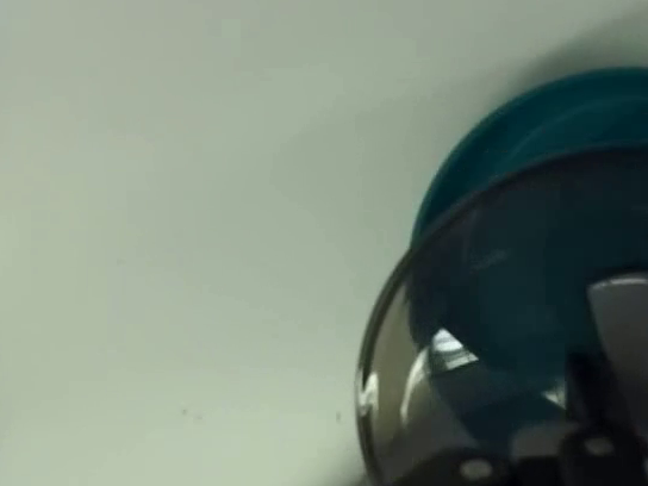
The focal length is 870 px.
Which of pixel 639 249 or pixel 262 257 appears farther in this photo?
pixel 262 257

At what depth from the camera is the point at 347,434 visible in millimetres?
279

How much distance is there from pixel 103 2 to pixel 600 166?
17.7 centimetres

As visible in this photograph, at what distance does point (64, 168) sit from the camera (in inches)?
12.02

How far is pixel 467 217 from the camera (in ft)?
0.56

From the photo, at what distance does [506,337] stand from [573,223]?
26mm

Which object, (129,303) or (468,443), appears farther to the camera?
(129,303)

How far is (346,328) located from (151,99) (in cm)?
9.1

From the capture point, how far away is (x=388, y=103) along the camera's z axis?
24.3cm

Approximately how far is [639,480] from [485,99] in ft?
0.46

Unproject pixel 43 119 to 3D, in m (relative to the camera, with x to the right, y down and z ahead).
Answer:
(-0.088, -0.039, 0.304)

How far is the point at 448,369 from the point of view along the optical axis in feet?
0.57

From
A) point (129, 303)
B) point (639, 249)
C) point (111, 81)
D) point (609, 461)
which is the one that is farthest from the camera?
point (129, 303)

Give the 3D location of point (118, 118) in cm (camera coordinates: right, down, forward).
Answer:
(-6.2, -3.8, 28.9)

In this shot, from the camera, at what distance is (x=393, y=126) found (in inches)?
9.62

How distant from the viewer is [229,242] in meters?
0.28

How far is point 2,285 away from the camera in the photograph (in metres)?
0.33

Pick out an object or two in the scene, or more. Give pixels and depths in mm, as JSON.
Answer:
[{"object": "teal pan", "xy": [636, 98], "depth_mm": 201}]
